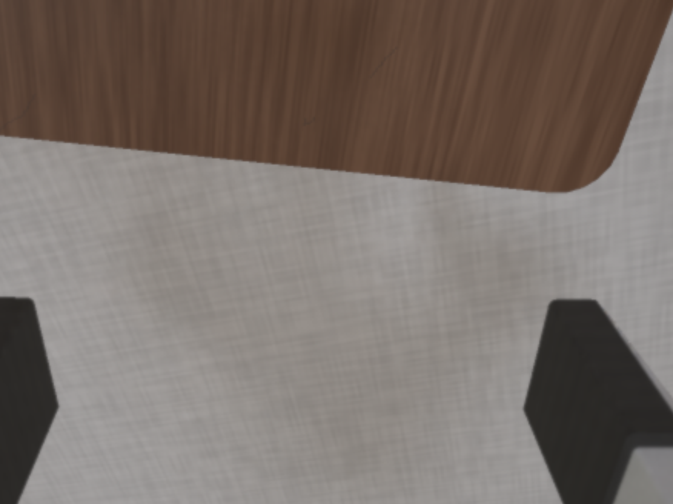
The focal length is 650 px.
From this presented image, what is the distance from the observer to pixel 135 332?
23.4cm

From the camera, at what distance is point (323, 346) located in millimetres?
240

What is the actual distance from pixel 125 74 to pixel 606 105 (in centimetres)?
14.0

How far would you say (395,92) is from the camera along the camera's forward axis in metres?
0.190

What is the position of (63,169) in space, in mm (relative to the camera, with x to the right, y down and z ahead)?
(-86, -26, 199)

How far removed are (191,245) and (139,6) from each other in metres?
0.078

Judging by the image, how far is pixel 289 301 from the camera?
22.9 centimetres

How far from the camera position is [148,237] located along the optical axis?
213 millimetres

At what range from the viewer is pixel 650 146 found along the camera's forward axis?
0.665 feet

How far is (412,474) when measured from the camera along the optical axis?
0.910 feet

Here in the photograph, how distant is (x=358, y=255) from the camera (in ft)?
0.721

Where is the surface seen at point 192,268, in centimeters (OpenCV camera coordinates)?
(-4.9, 0.6, 22.0)

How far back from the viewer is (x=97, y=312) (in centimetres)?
22.9

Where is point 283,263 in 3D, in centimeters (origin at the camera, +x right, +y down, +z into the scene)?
(-1.8, 0.4, 22.0)
